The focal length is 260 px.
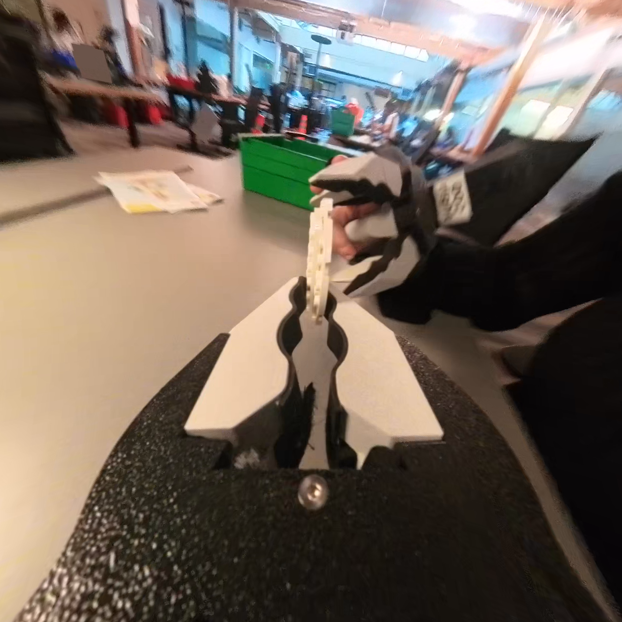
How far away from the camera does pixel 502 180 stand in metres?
0.201

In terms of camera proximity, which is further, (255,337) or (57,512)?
(57,512)

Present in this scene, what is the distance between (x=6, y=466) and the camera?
137 mm

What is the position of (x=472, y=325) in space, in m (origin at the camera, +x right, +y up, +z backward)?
(0.215, -0.019, -0.348)

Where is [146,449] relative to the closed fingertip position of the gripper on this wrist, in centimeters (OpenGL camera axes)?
(-3.8, -4.7, 9.2)

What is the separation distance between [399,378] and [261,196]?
0.594m

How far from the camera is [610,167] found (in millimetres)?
3513

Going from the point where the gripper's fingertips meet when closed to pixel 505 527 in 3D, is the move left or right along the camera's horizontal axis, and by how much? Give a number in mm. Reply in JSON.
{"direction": "right", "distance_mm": 36}

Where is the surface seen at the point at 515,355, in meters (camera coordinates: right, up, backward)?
(0.366, -0.080, -0.467)

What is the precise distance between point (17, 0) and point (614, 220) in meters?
6.917

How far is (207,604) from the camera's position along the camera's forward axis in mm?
38

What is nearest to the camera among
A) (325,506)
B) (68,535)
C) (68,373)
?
(325,506)

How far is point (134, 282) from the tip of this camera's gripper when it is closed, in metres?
0.219

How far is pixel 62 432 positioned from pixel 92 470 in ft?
0.107

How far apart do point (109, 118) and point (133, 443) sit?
6.334 meters

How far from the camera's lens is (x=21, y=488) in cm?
13.1

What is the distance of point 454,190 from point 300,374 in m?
0.212

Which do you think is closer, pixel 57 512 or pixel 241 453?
pixel 241 453

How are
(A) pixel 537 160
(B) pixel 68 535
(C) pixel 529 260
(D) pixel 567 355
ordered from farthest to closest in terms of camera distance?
(A) pixel 537 160 → (C) pixel 529 260 → (D) pixel 567 355 → (B) pixel 68 535

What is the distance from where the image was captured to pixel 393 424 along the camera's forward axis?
0.066 metres

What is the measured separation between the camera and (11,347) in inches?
7.41

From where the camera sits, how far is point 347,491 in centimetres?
5.0

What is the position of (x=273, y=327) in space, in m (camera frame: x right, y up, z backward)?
(-0.014, -0.006, -0.098)

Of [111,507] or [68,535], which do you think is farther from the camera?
[68,535]

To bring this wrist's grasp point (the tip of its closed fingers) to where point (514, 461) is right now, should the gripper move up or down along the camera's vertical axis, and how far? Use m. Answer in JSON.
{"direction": "down", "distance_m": 0.049}

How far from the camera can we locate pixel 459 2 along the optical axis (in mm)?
4057

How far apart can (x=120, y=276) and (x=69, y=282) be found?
4.1cm
